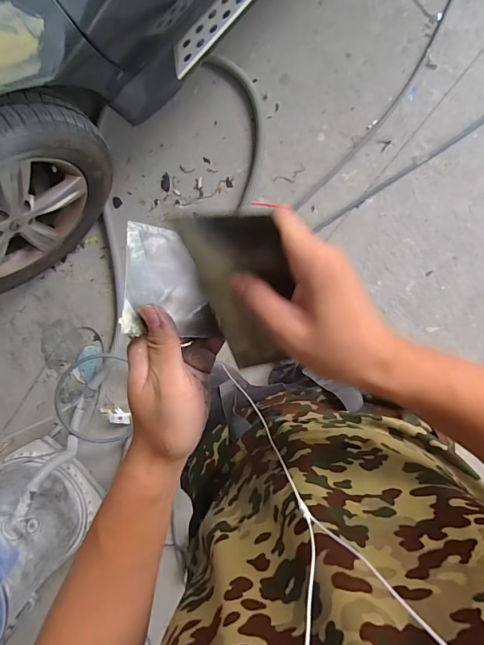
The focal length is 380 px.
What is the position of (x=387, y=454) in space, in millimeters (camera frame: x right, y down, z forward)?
(137, 124, 356)

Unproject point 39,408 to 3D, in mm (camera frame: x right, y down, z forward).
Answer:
(-732, 309, 1372)

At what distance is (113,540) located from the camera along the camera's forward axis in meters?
0.282

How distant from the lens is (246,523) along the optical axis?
32.6 cm

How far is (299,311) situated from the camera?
24.9 centimetres

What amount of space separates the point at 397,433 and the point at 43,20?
0.861m

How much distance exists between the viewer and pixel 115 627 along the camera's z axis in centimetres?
29.3

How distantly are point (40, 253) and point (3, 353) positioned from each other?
435mm

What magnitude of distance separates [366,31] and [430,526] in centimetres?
152.8

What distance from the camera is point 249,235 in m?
0.250

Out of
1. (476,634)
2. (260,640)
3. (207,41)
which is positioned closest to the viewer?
(476,634)

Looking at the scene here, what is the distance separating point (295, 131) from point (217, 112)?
276 mm

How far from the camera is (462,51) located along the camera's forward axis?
1.247 metres

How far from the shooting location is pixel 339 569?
22.9cm

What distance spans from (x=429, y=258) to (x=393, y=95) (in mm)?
551

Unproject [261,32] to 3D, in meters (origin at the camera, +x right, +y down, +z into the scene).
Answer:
(0.067, -0.978, 1.282)

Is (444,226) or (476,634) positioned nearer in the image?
(476,634)

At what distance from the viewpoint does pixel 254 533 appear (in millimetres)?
310

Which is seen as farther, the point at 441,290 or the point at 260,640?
the point at 441,290

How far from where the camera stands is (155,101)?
1.076m

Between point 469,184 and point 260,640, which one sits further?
point 469,184

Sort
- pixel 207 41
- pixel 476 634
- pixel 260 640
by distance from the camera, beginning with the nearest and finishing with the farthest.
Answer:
pixel 476 634
pixel 260 640
pixel 207 41

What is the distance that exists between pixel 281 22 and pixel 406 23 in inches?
16.30
